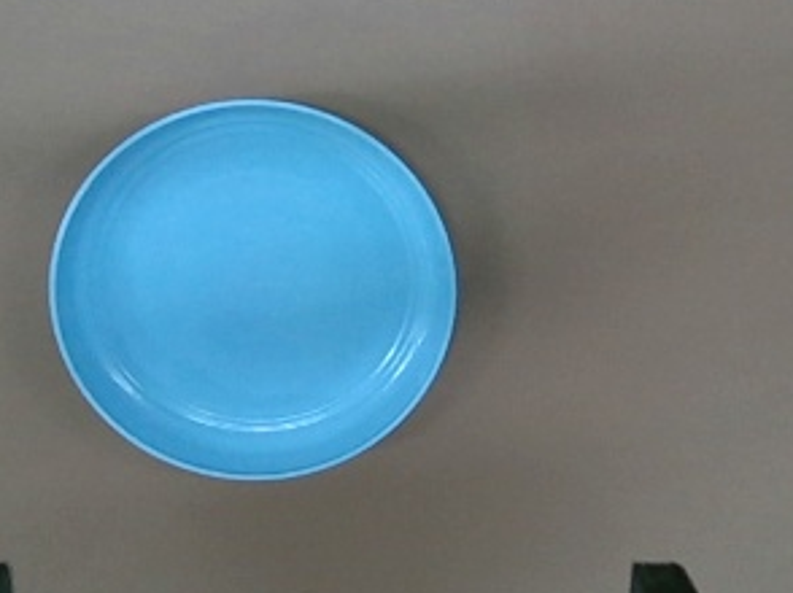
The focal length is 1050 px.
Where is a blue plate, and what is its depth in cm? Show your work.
Pixel: (254, 260)
Endpoints: (49, 289), (454, 289)
Size in pixels = 454 - 49 = 405 px
Actual size: about 20.0 cm
Depth = focal length * actual size / size in pixels = 1050 * 20.0 / 405 = 51.9 cm
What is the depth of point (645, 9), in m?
0.52
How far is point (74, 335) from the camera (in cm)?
52.1
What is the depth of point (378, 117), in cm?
52.0
